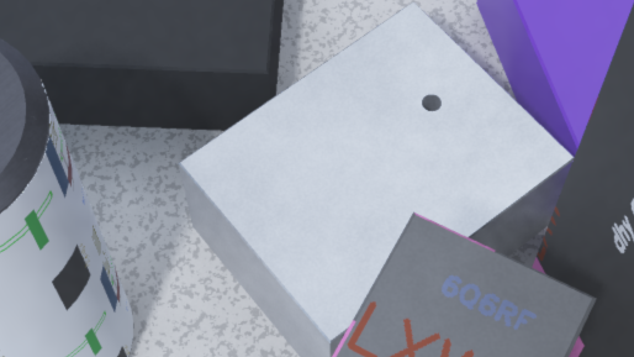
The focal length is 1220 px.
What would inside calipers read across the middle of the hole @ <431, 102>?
0.6cm.
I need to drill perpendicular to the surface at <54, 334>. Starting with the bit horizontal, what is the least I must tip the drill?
0 degrees.
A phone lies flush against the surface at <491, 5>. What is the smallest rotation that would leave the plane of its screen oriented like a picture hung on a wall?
0 degrees.
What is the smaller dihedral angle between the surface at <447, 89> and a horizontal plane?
0 degrees.
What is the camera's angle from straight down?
27 degrees.
